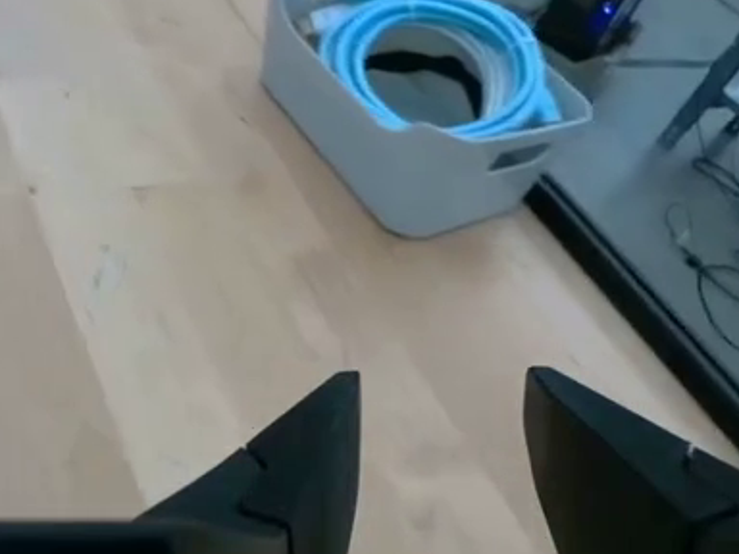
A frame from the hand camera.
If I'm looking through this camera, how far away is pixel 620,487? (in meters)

0.070 meters

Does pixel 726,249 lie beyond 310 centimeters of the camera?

nope

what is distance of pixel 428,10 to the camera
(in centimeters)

41.1 centimeters

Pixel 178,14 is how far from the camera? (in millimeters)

462 millimeters

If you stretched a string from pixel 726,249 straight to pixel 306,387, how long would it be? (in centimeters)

237.9 centimeters

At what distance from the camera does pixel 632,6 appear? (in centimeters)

253.8 centimeters

